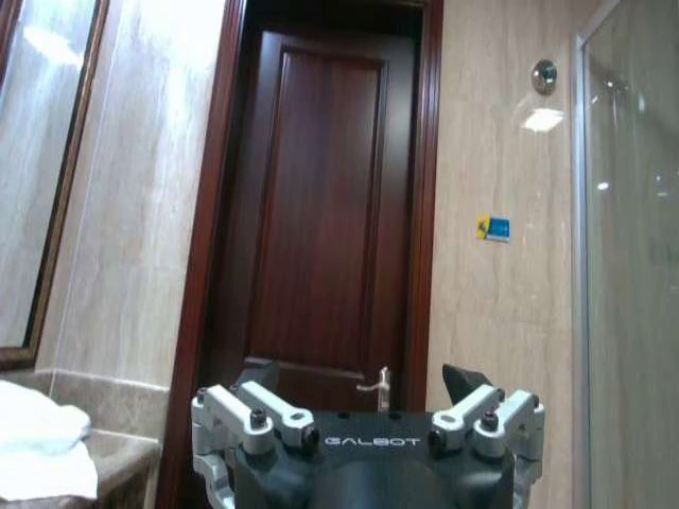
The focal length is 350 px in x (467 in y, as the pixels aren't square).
What's the range from the camera to pixel <155, 266>? Report lengths in cm. Leave out the unit. 116
If I'm looking through this camera, how far away is pixel <29, 145>? Report lengths in cm. Leave out the unit. 118
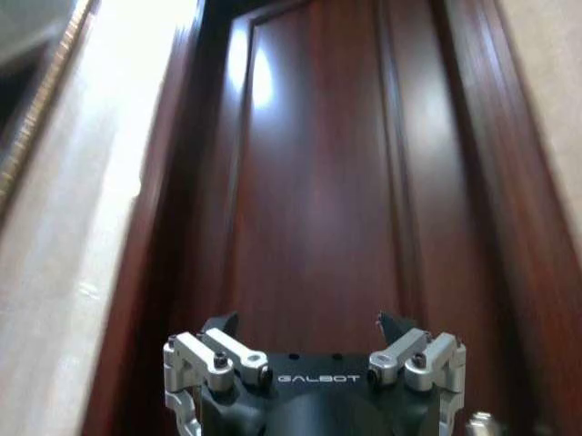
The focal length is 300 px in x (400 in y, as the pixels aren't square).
What's the range from the camera to pixel <426, 230>? Report lengths in cm. Leave out the unit. 58
If I'm looking through this camera, how far away is pixel <516, 52>? Report lengths in cm. Leave out the unit. 54
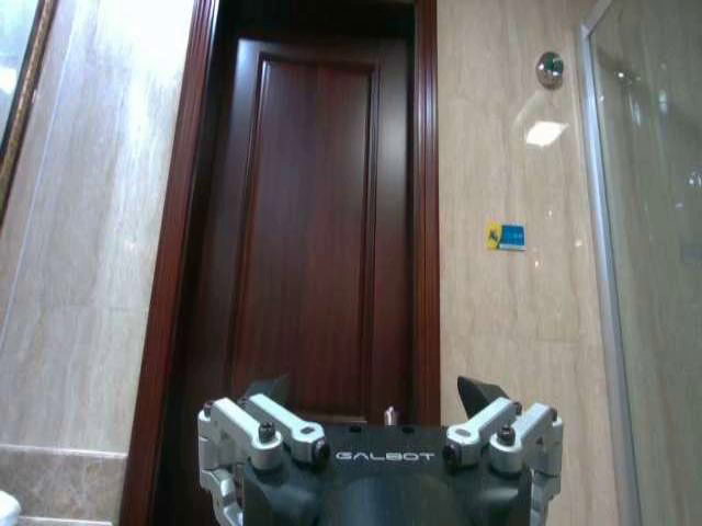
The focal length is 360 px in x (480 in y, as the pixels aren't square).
What's the range from the camera to pixel <293, 208>? Report lengths in cm. Leave out the unit. 119
If I'm looking through this camera, how far away is pixel <17, 423>? Report lengths in cm. Leave out the unit. 92
